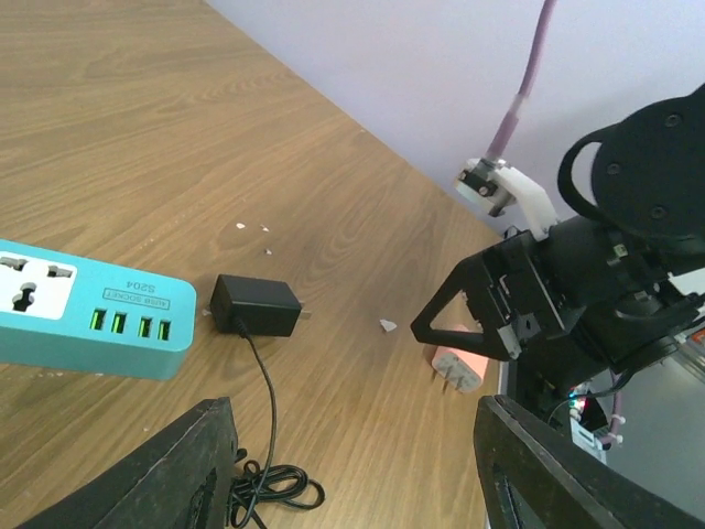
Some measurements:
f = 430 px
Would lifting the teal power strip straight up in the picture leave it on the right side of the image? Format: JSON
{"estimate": "no"}

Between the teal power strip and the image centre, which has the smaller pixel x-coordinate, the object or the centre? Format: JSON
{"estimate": "the object"}

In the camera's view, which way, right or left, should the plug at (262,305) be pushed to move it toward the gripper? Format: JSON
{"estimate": "right"}

